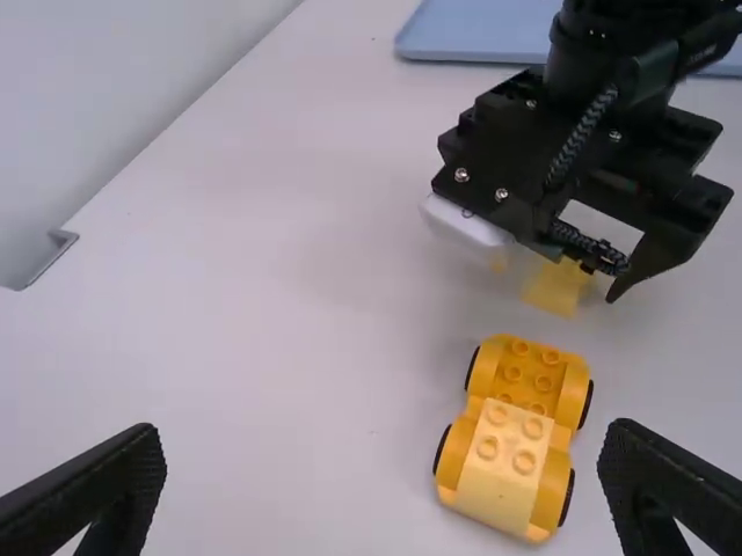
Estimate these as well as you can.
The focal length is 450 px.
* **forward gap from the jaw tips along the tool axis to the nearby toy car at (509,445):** 0.08m
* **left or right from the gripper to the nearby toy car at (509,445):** right
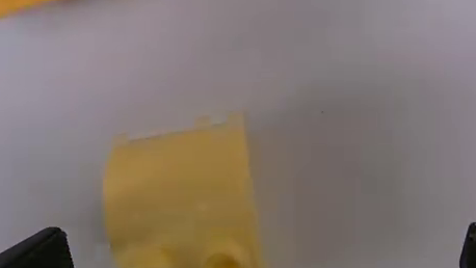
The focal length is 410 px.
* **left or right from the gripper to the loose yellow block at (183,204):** left
